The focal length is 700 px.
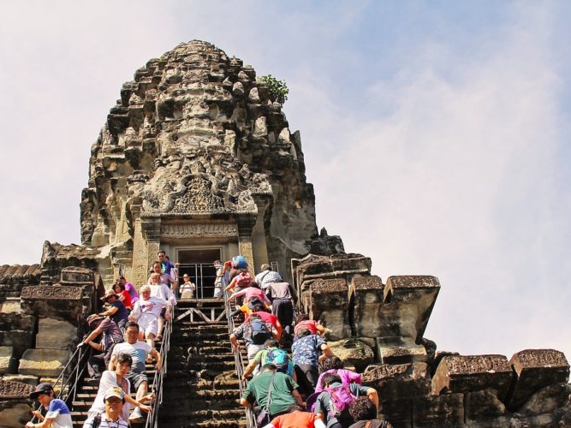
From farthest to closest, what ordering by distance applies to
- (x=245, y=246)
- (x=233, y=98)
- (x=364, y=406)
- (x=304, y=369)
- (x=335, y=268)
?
(x=233, y=98) > (x=245, y=246) > (x=335, y=268) > (x=304, y=369) > (x=364, y=406)

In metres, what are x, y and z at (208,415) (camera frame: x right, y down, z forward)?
(-0.93, 2.43, 8.42)

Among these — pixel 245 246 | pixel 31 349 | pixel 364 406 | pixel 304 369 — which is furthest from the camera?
pixel 245 246

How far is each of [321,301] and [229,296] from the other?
6.90ft

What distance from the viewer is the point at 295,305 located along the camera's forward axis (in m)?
11.3

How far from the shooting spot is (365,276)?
34.9 ft

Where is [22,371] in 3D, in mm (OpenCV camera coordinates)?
(-3532, 2125, 9246)

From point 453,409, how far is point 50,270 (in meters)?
10.8

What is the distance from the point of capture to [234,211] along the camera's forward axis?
626 inches

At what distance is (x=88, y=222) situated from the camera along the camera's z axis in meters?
20.7

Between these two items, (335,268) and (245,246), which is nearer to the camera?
(335,268)

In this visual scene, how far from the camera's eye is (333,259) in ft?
39.3

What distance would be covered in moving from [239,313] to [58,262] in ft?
22.9

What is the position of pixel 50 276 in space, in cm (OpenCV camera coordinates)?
(-549, 145, 1608)

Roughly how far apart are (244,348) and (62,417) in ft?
12.0

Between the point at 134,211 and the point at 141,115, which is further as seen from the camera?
the point at 141,115

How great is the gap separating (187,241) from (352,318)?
21.4 feet

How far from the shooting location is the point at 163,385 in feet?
29.3

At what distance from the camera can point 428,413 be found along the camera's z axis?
8698 millimetres

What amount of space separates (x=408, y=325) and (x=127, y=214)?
30.1ft

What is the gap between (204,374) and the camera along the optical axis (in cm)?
940

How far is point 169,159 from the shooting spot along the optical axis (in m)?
17.8

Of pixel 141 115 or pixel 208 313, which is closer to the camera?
pixel 208 313
